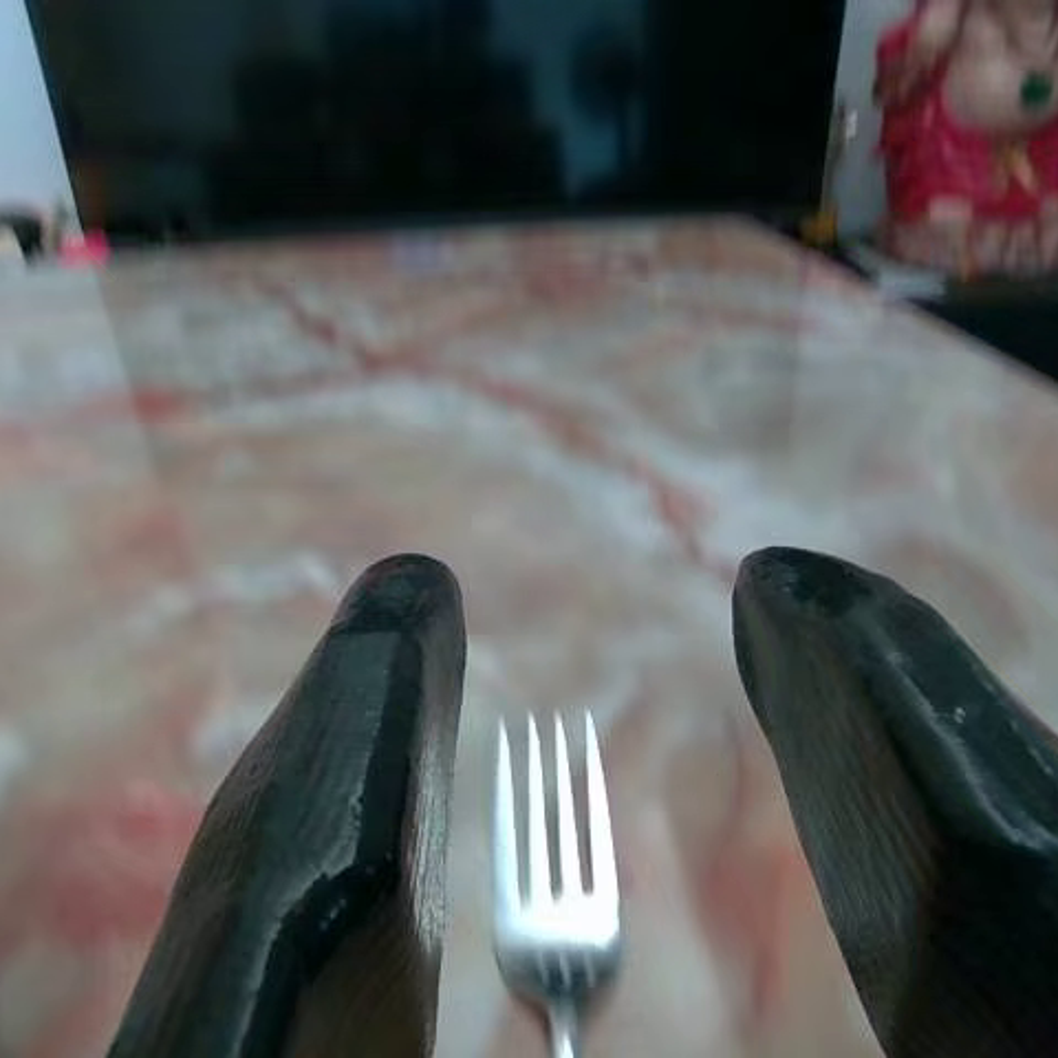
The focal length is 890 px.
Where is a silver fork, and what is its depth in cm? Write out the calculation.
Pixel: (558, 920)
Edges: (494, 886), (618, 886)
Apparent span = 618 - 494 = 124 px
Real span ≈ 2.3 cm
Distance from the camera = focal length * real span / apparent span = 890 * 2.3 / 124 = 16.5 cm
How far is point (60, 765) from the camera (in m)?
0.200
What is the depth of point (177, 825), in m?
0.184
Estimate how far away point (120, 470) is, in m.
0.345
